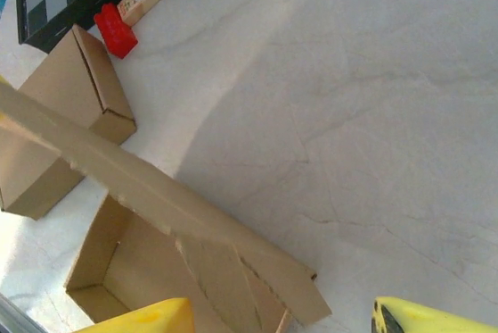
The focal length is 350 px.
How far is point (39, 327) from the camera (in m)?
0.43
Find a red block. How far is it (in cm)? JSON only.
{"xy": [114, 31], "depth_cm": 41.8}
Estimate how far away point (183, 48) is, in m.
0.39
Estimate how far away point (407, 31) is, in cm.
28.3
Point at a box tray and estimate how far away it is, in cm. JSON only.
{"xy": [142, 272], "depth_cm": 35.6}
